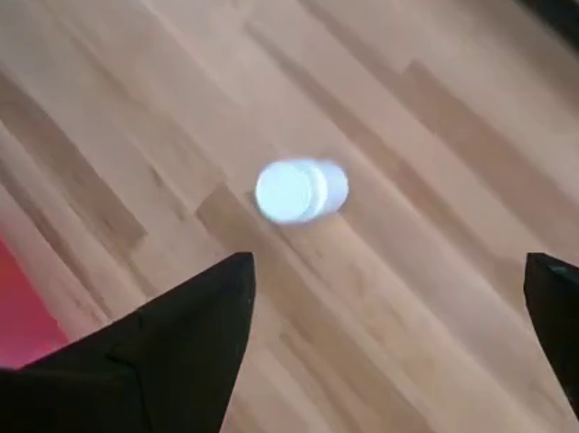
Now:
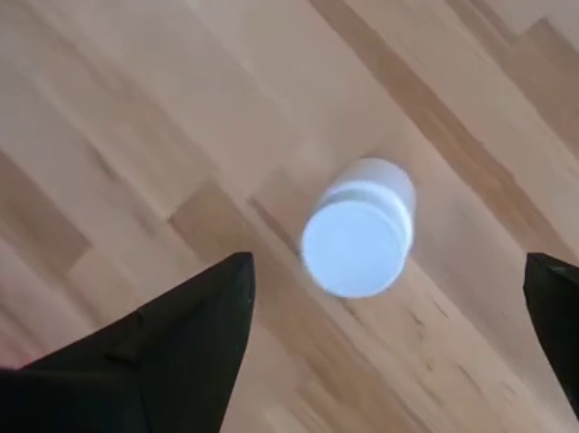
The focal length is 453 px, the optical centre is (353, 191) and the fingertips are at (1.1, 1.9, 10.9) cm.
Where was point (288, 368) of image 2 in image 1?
[272, 319]
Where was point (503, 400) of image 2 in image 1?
[425, 335]
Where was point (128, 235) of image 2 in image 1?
[169, 224]
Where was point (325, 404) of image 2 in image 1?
[299, 347]
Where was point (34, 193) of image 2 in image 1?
[114, 200]
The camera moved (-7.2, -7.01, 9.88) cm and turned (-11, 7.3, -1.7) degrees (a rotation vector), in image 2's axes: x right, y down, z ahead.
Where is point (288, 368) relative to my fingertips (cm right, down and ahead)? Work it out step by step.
In image 1: (272, 319)
Lens distortion: small
Without the rotation = (272, 319) rotated by (11, -7.3, 1.7) degrees = (212, 228)
Shift in y = 228 - 368 = -140 px
Pixels from centre = 228 - 191 = 37 px
Depth = (focal length · move down - pixels from centre · move ahead) / shift = (453 · (-7.01) - 37 · 9.88) / (-140) = (-3175.53 - 365.56) / (-140) = -3541.09 / (-140) = 25.3 cm
Right of the camera = (x - centre x) · depth / focal length = (288 - 353) · 25.3 / 453 = -3.6 cm
Down from the camera = (y - centre y) · depth / focal length = (368 - 191) · 25.3 / 453 = 9.9 cm
Offset = (right, down, depth) - fingertips = (-3.6, 9.9, 25.3) - (1.1, 1.9, 10.9) = (-4.7, 8.0, 14.4) cm
Would closing now pinch that exact spot? no
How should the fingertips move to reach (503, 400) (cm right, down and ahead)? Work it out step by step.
In image 1: (425, 335)
Lens distortion: small
Without the rotation = (425, 335) rotated by (11, -7.3, 1.7) degrees = (362, 244)
Shift in y = 244 - 400 = -156 px
Pixels from centre = 244 - 191 = 53 px
Depth = (focal length · move down - pixels from centre · move ahead) / shift = (453 · (-7.01) - 53 · 9.88) / (-156) = (-3175.53 - 523.64) / (-156) = -3699.17 / (-156) = 23.7 cm
Right of the camera = (x - centre x) · depth / focal length = (503 - 353) · 23.7 / 453 = 7.8 cm
Down from the camera = (y - centre y) · depth / focal length = (400 - 191) · 23.7 / 453 = 10.9 cm
Offset = (right, down, depth) - fingertips = (7.8, 10.9, 23.7) - (1.1, 1.9, 10.9) = (6.7, 9.0, 12.8) cm
Would closing now pinch that exact spot? no
